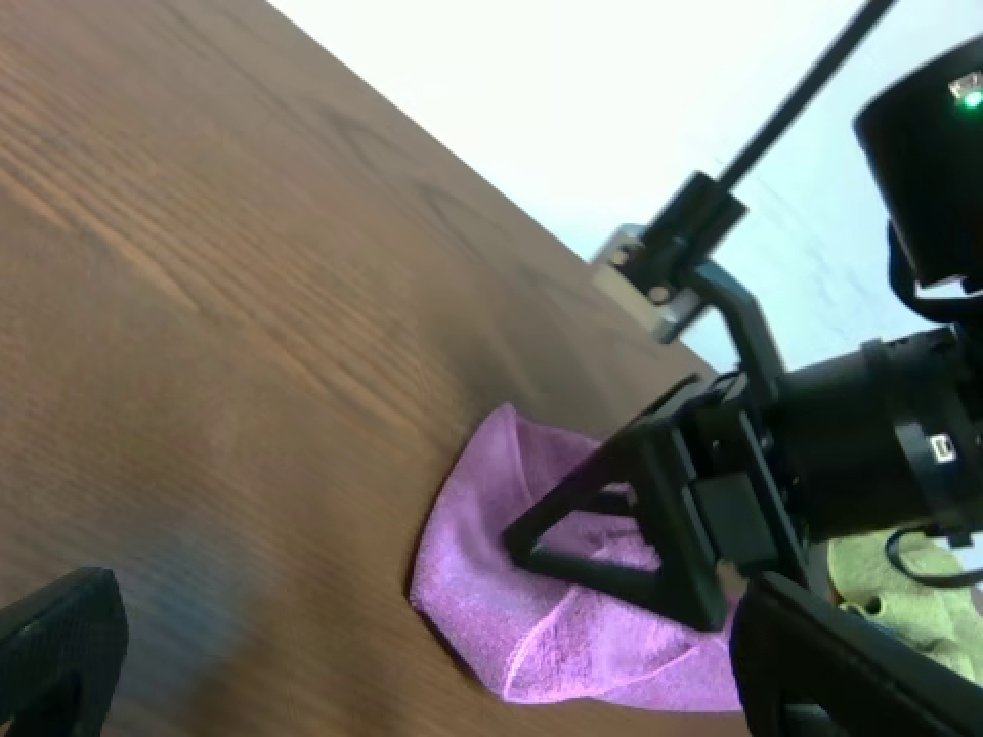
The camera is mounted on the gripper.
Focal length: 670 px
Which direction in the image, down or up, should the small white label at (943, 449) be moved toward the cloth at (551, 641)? down
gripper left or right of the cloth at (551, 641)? left
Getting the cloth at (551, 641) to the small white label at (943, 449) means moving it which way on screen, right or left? right
